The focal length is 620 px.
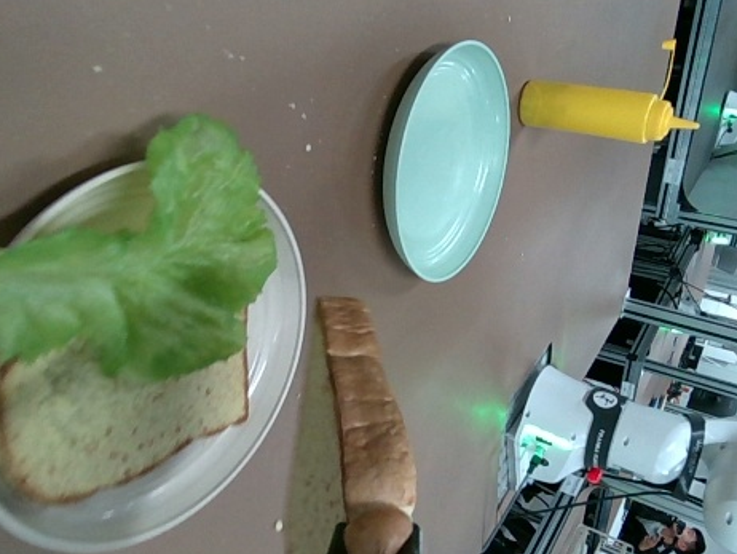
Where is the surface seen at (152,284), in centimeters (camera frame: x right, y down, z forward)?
(-9.8, 0.4, 29.0)

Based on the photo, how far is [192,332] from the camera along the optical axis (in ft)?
1.01

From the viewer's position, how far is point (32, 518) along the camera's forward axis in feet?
0.93

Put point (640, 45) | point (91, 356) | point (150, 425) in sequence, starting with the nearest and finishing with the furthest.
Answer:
point (91, 356), point (150, 425), point (640, 45)

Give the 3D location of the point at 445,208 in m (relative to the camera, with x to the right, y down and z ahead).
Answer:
(0.073, -0.063, 0.577)

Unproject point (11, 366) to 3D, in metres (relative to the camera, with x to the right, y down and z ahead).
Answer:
(-0.142, 0.036, 0.255)

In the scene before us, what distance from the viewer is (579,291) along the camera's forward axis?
114.0 centimetres

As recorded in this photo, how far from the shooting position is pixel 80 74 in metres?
0.28

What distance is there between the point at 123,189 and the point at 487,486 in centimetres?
80.4

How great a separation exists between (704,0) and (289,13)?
1.88m

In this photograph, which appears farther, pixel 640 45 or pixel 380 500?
pixel 640 45

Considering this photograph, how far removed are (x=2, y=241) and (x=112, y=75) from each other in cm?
8.8

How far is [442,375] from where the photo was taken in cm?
68.4

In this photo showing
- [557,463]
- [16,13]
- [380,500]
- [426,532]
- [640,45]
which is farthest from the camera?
[640,45]

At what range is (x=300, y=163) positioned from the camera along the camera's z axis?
0.41 metres

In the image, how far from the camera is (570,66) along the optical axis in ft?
2.59

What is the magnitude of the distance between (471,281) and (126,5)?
475 millimetres

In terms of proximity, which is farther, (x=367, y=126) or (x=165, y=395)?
(x=367, y=126)

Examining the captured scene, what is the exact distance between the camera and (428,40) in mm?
498

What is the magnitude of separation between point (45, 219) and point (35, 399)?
7.6 cm

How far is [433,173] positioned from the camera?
1.785 ft

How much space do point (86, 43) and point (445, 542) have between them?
76.3 cm

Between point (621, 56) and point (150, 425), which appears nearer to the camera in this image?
point (150, 425)
